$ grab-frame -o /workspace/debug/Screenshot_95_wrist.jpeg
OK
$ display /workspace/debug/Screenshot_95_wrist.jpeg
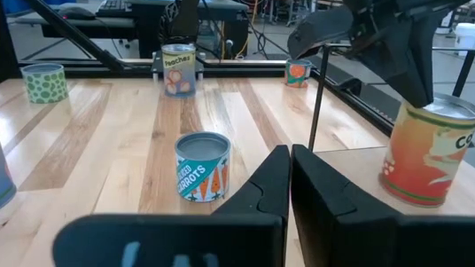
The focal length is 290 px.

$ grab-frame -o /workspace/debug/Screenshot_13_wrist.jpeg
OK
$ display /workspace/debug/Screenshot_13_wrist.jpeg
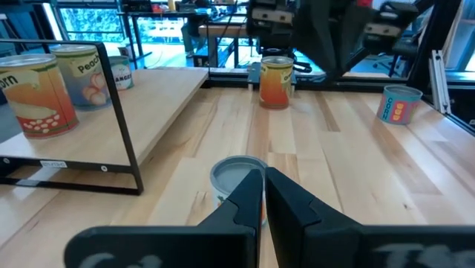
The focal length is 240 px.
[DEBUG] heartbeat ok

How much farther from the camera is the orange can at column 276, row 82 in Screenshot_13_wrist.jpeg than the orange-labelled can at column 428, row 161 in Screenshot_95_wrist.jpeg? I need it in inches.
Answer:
8.5 inches
